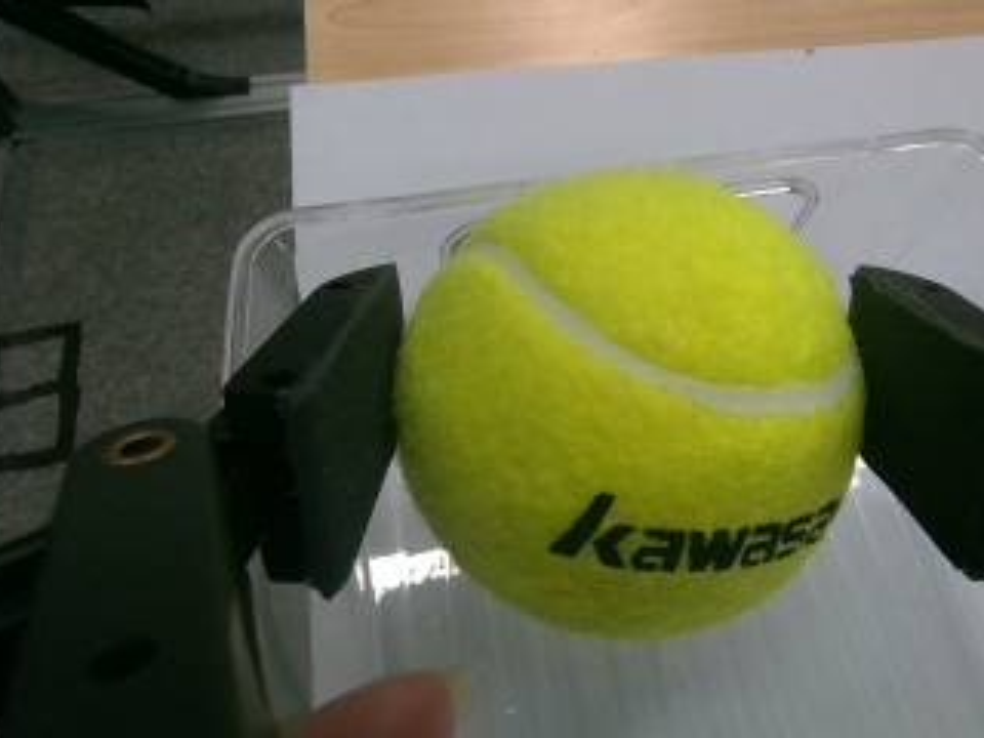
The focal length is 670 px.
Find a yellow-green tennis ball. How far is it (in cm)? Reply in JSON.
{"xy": [628, 382], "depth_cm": 6.5}
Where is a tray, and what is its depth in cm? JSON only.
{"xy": [890, 650], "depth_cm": 16.8}
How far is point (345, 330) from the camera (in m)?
0.08
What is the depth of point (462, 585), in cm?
16.7
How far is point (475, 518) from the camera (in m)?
0.07
